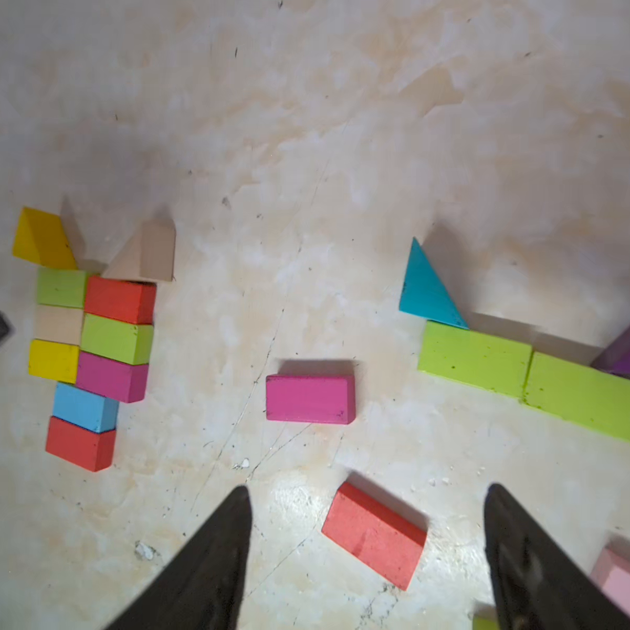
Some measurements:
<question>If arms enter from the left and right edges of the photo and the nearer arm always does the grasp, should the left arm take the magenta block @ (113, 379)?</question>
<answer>yes</answer>
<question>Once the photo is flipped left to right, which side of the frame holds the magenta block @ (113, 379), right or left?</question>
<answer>right</answer>
